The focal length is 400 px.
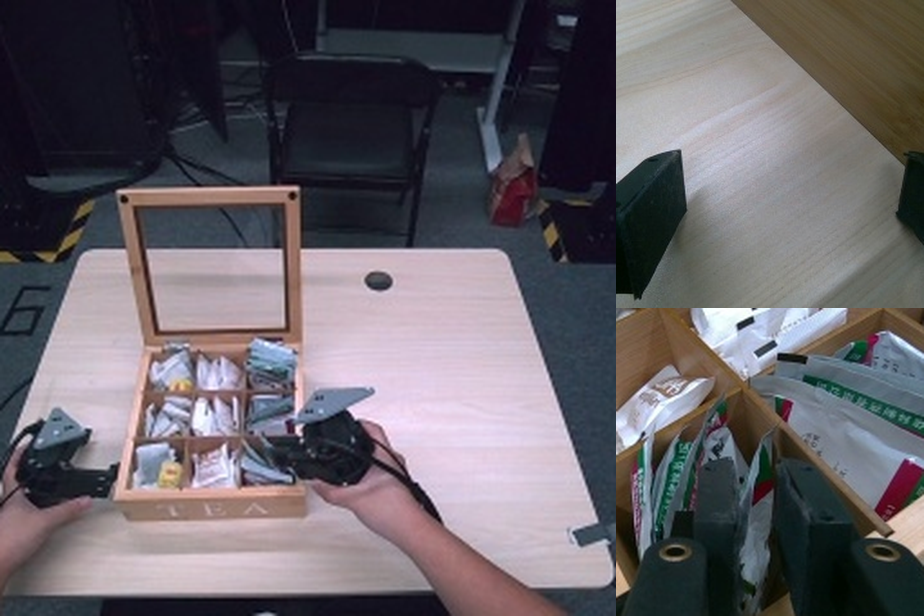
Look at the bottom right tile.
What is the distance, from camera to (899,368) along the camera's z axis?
0.16 m

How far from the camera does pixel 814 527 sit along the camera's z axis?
0.07 metres

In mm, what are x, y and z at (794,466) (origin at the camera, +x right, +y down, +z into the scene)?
(5, 1, 95)

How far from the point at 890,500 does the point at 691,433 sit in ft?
0.24

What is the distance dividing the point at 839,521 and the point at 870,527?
0.149 feet

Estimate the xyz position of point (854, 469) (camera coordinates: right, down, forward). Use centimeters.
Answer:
(2.9, 0.3, 14.5)

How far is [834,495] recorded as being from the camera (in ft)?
0.27

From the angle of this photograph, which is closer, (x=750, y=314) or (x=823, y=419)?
(x=823, y=419)

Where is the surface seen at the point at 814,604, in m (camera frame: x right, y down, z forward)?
(0.008, 0.027, 0.076)

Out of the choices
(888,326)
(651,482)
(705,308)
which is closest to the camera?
(651,482)

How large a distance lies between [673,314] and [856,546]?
0.14m

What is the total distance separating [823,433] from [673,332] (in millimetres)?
88

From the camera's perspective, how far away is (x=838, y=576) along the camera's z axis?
0.248ft

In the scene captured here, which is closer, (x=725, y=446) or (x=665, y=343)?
(x=725, y=446)

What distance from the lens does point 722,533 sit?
0.233 feet

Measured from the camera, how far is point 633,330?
0.18 m

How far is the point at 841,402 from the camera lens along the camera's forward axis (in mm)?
139

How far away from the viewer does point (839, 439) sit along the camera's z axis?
146 millimetres

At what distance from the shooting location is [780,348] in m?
0.16

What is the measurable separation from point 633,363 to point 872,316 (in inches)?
4.42

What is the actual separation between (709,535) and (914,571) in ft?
0.11

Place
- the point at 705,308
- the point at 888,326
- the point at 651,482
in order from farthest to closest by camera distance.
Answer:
the point at 705,308, the point at 888,326, the point at 651,482

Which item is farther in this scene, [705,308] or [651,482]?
[705,308]
